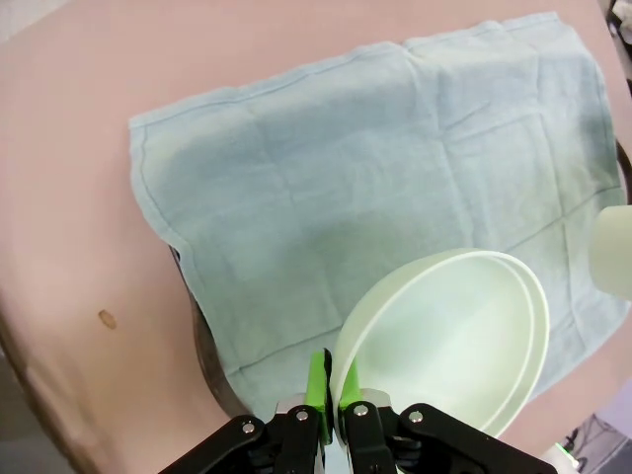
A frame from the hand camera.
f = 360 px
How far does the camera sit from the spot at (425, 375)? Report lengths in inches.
approximately 6.5 inches
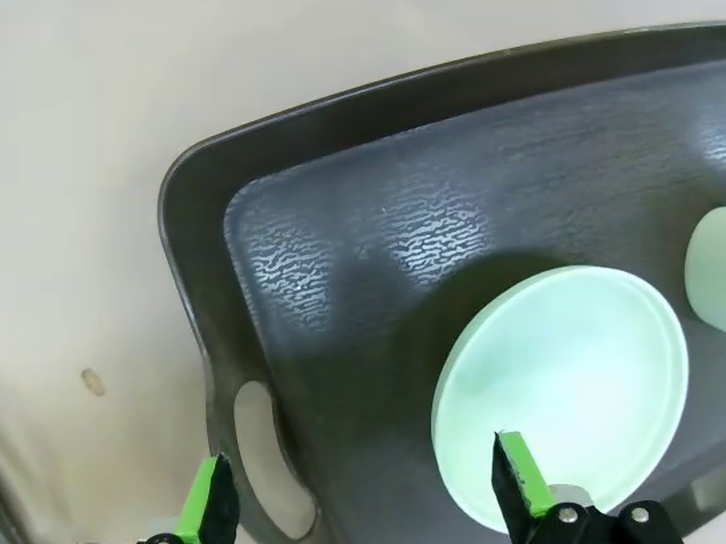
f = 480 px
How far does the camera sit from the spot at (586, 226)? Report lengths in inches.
approximately 8.7 inches
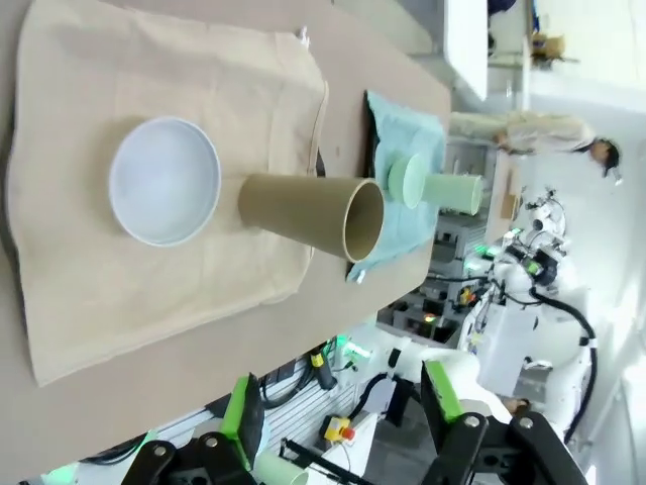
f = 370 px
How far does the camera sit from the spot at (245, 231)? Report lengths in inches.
approximately 19.2 inches
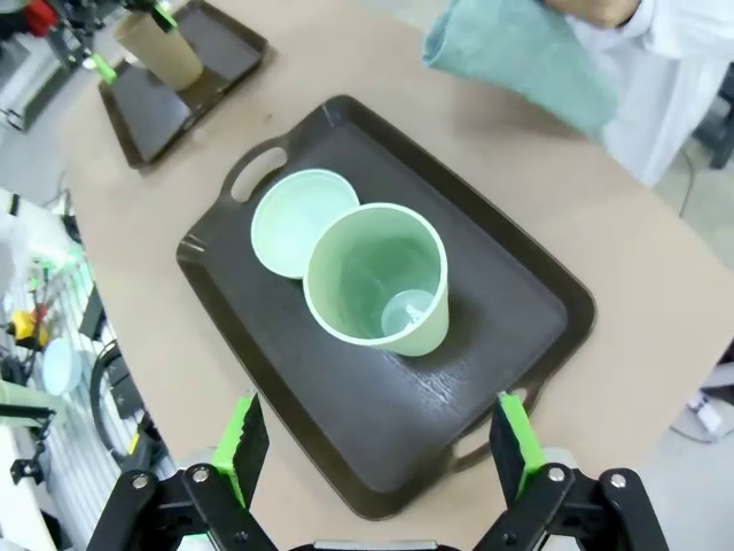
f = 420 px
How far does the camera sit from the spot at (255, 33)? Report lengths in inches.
approximately 21.7 inches
